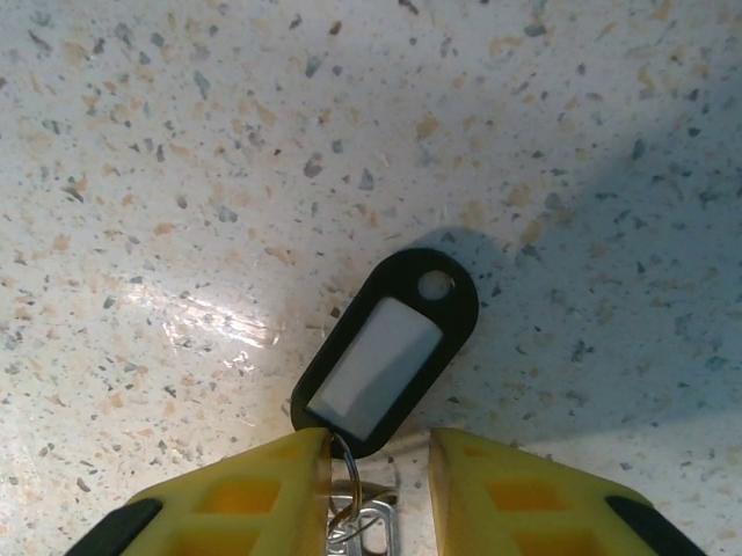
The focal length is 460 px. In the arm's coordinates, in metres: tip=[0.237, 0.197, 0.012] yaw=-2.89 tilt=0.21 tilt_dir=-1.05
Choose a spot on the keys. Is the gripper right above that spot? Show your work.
Keys: at (386, 351)
Going straight down, the gripper lands at: (379, 450)
Gap right in the image ≈ 0.002 m
Gap up in the image ≈ 0.022 m
Image right, in the arm's axes = (cos(yaw), sin(yaw)) = (cos(-2.89), sin(-2.89)) = (-0.969, -0.249)
Image up, in the arm's axes = (-sin(yaw), cos(yaw)) = (0.249, -0.969)
Move = gap right · image right + gap up · image up = 0.002 · (-0.969, -0.249) + 0.022 · (0.249, -0.969) = (0.004, -0.022) m
Target = tip + move = (0.237, 0.197) + (0.004, -0.022) = (0.241, 0.175) m
Length of the move = √(0.004² + (-0.022)²) = 0.022 m
Lined up (within 0.02 m)? 0.022 ≥ 0.02, so no
